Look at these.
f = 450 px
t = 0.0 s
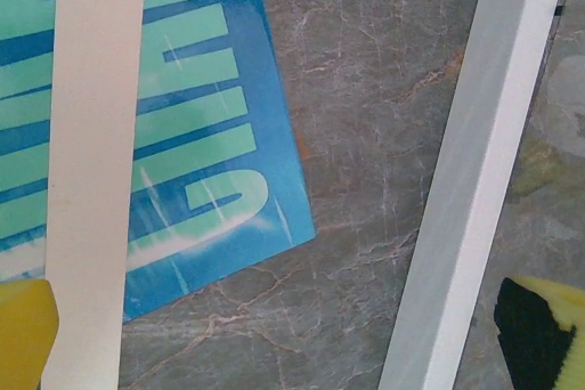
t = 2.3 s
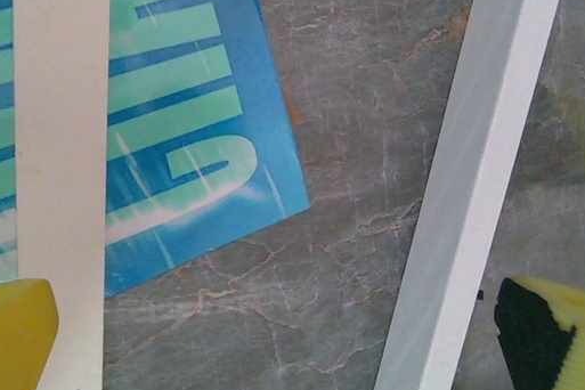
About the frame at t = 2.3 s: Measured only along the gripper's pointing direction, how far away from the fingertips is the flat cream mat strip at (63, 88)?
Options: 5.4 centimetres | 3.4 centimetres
5.4 centimetres
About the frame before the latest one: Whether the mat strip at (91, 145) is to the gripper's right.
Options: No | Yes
No
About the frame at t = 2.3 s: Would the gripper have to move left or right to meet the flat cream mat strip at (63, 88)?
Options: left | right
left
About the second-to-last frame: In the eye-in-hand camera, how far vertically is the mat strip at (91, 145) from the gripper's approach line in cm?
up 0.7 centimetres
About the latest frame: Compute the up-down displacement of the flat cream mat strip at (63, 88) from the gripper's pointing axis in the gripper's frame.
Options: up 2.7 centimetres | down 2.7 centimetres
up 2.7 centimetres
